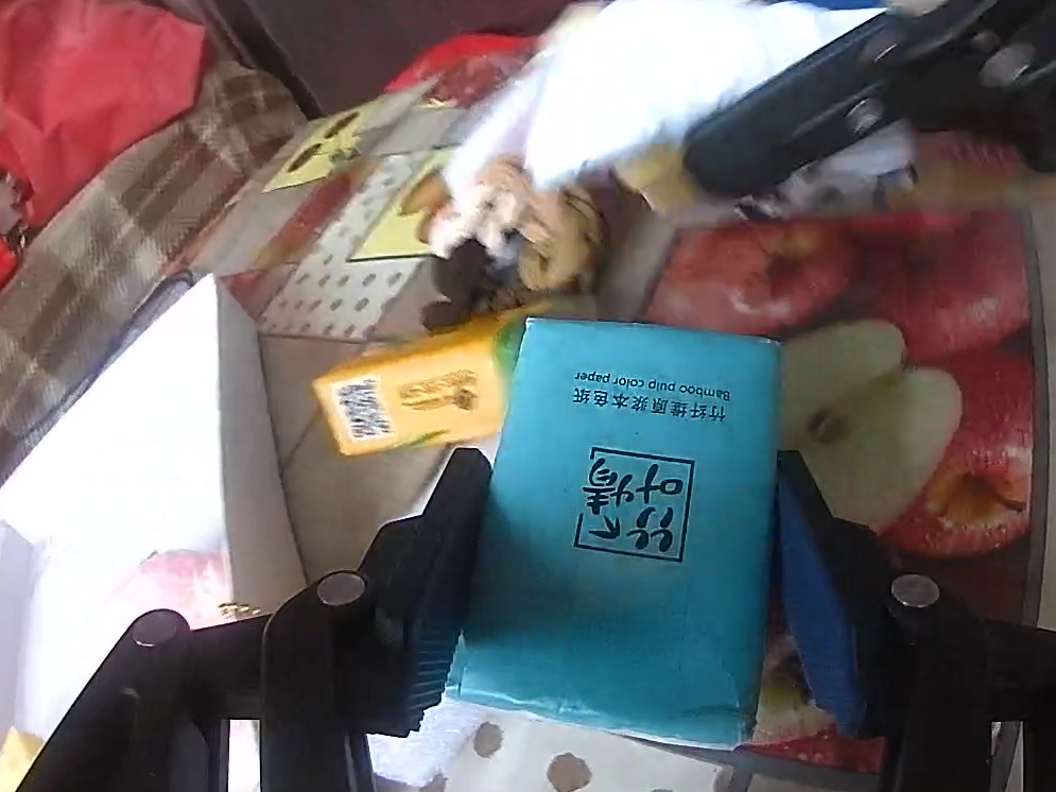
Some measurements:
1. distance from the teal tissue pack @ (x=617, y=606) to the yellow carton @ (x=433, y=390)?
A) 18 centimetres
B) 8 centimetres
B)
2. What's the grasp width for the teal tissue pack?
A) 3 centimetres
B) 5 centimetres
B)
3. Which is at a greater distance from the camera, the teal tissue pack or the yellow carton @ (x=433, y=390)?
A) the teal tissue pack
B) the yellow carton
B)
